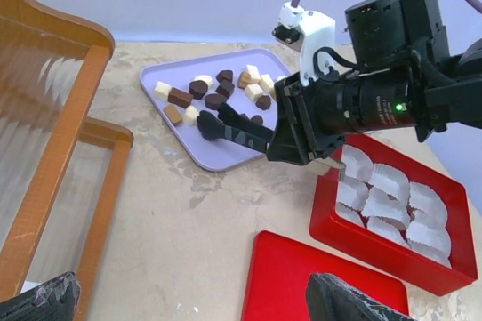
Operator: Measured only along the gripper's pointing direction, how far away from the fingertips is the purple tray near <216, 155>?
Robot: 38.0 cm
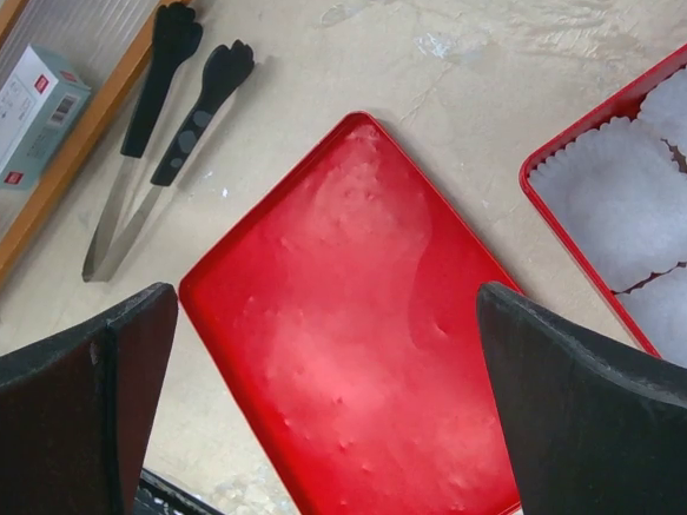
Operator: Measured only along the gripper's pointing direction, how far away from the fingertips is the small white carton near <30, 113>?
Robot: 25.5 cm
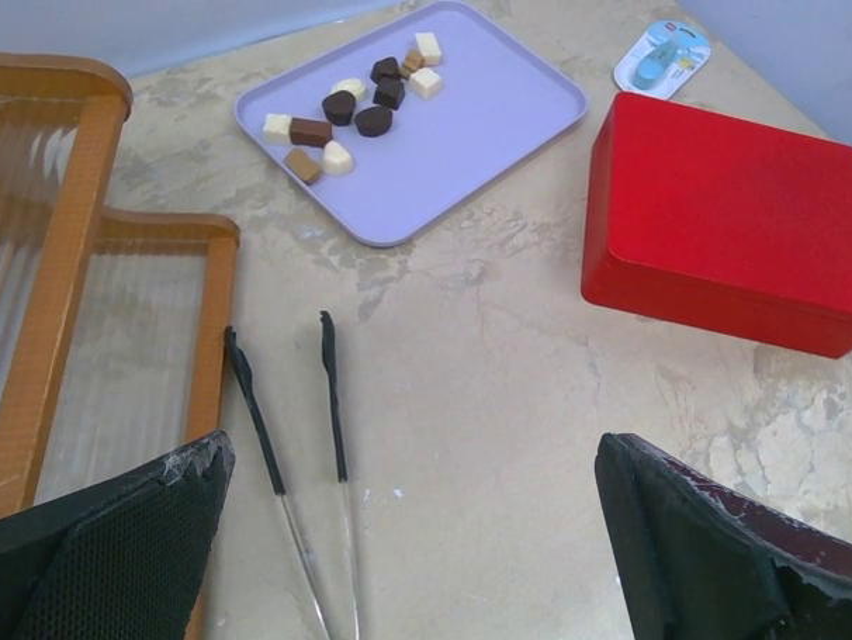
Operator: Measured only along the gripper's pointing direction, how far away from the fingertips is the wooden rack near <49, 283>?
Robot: 13.5 cm
